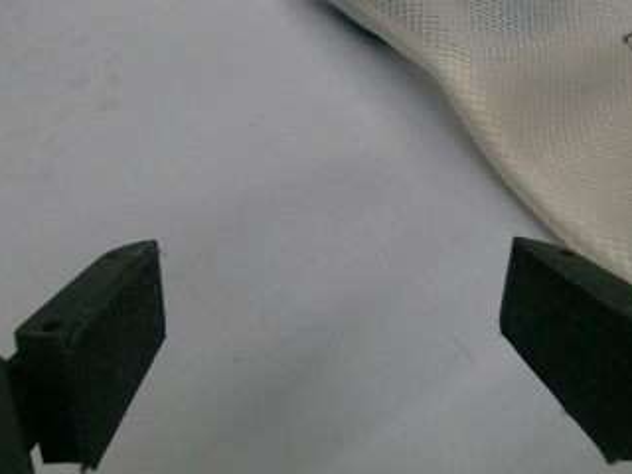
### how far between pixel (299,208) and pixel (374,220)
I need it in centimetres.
3.4 centimetres

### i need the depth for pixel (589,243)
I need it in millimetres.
186 millimetres

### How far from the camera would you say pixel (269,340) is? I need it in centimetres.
16.2 centimetres

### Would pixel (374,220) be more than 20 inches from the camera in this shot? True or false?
False

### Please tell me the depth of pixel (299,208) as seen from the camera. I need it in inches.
7.7 inches

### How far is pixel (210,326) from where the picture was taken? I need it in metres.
0.165 metres

